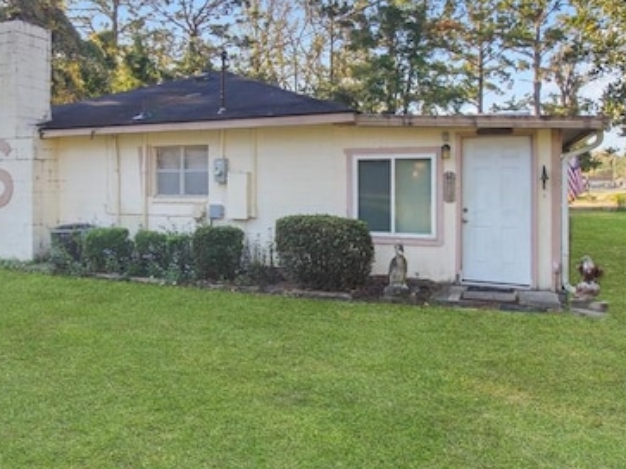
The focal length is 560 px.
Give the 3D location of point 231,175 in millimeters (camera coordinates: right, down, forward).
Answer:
(-1265, -931, 8607)

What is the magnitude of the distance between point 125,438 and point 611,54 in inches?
244

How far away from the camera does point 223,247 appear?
7835mm

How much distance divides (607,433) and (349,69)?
2030 centimetres

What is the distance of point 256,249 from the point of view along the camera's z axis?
340 inches

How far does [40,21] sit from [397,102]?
562 inches

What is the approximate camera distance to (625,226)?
57.1ft

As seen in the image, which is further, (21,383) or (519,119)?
(519,119)

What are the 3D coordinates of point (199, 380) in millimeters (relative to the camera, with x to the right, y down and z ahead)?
(-864, 1088, 4270)

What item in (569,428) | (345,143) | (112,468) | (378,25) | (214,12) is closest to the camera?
(112,468)

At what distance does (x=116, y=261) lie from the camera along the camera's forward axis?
854cm

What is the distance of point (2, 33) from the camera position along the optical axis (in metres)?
9.25

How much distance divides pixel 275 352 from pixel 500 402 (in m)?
1.90

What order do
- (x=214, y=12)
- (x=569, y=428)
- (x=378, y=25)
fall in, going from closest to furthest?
(x=569, y=428)
(x=378, y=25)
(x=214, y=12)

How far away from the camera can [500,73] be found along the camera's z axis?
24522 mm

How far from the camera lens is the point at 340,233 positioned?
7.13 m

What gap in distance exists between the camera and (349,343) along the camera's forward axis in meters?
5.25

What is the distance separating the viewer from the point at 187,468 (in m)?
3.01

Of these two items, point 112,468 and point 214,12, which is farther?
point 214,12

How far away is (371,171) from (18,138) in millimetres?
6144

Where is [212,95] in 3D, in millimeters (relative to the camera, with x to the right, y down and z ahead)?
(-1876, -2599, 10263)

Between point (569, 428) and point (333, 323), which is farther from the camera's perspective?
point (333, 323)

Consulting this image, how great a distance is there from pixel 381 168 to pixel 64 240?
17.4 feet
